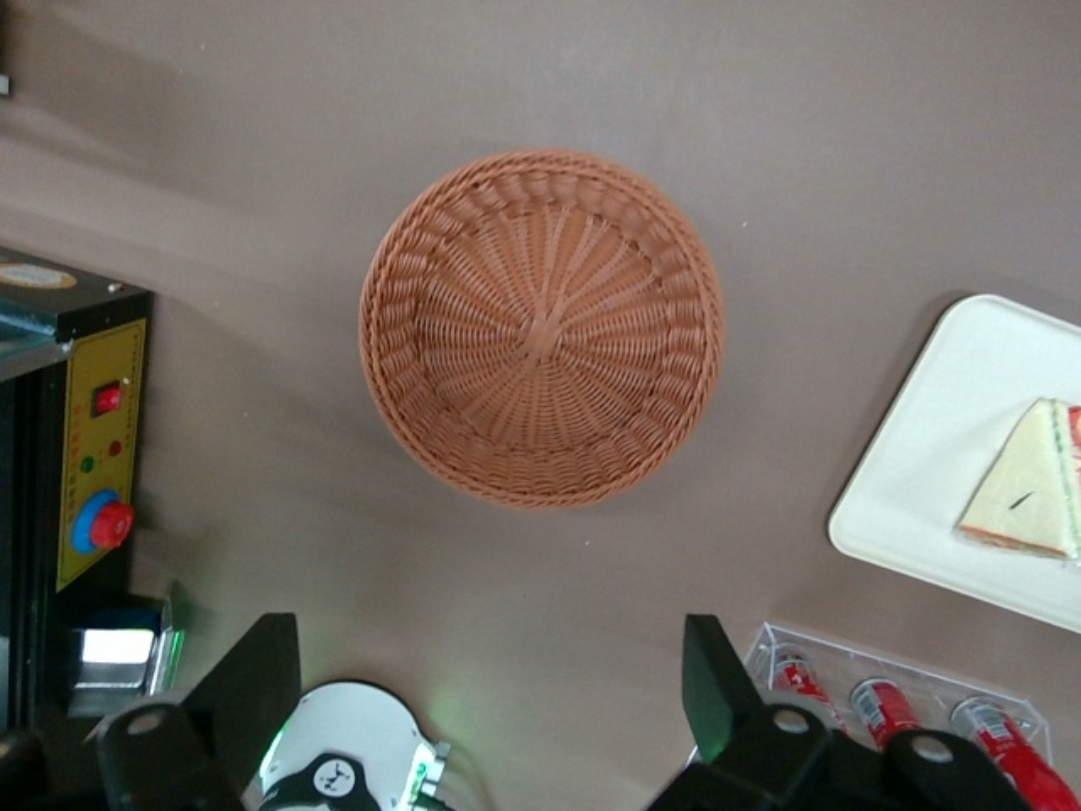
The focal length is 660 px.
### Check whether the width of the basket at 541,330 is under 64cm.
Yes.

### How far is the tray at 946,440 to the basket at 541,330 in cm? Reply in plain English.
My estimate is 38.5cm.

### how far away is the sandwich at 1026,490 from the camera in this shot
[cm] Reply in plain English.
I'd say 56.6cm.

